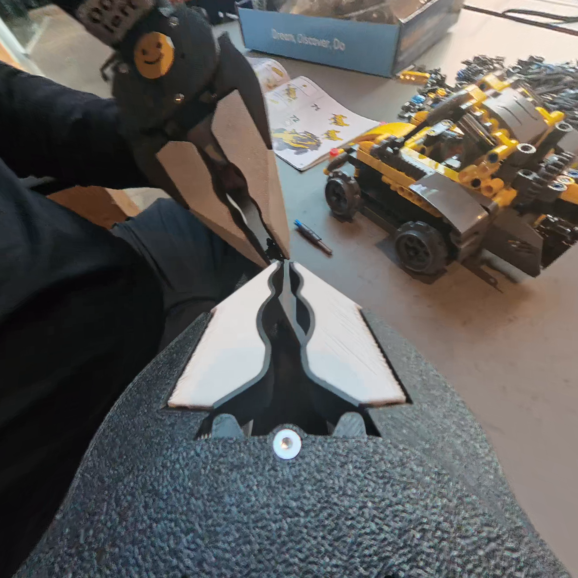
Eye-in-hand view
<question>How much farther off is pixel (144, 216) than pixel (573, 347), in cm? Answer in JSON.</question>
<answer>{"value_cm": 26.5}</answer>
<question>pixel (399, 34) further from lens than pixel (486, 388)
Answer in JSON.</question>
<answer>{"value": true}</answer>
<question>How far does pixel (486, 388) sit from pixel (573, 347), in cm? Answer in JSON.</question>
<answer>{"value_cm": 6.3}</answer>
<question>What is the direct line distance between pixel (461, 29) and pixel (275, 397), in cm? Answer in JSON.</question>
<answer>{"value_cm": 67.1}</answer>
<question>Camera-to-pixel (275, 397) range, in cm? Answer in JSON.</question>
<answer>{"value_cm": 15.7}</answer>
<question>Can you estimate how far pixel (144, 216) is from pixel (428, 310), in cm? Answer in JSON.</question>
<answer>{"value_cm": 44.4}</answer>
